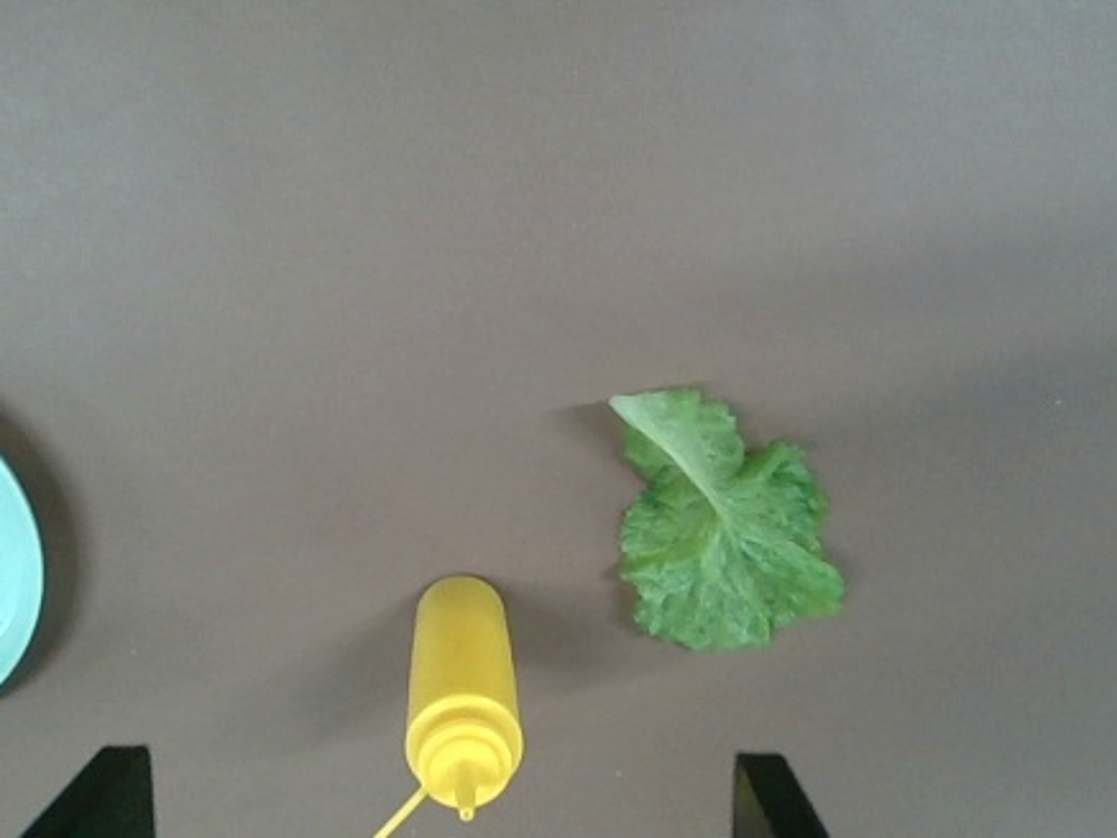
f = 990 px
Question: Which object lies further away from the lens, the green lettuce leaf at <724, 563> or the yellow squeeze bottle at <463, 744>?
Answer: the green lettuce leaf

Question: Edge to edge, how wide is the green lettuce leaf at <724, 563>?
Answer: 10.9 centimetres

